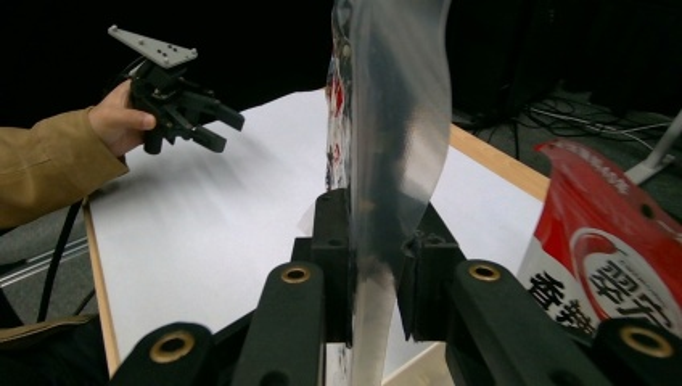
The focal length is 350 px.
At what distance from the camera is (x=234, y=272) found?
0.399 meters

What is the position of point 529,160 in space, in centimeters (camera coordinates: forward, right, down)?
(158.0, 86.5, -15.6)

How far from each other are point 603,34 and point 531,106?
0.446 metres

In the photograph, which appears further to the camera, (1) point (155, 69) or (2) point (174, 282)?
(1) point (155, 69)

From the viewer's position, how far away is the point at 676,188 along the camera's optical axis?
1392 mm

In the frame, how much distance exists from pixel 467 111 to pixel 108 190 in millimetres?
1676

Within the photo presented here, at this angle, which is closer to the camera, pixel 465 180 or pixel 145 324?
pixel 145 324

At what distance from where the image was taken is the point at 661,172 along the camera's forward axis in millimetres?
1461

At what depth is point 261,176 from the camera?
0.520 metres

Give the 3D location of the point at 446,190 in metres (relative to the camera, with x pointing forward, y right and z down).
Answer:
(0.483, 0.147, -0.005)

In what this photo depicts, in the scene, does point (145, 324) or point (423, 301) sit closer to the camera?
point (423, 301)

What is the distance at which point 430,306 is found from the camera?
0.080 m

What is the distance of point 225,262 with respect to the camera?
0.409 metres

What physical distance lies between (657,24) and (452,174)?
1.794 m

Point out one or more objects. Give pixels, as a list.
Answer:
- bag [386, 135]
- red packet [612, 251]

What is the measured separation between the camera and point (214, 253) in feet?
1.374

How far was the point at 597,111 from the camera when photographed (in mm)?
1832

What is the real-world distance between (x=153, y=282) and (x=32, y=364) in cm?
16.6
